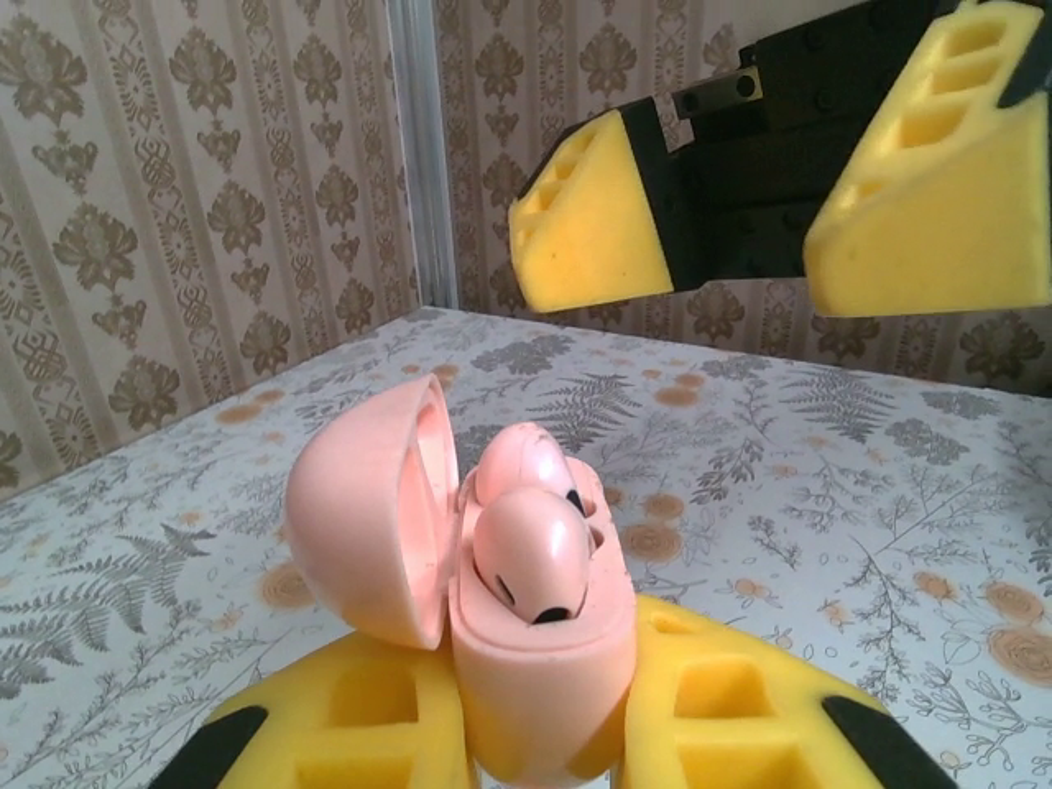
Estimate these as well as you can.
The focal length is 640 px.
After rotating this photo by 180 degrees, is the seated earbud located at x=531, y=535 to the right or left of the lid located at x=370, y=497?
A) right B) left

B

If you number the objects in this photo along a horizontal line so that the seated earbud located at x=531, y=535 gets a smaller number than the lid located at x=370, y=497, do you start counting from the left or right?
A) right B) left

A

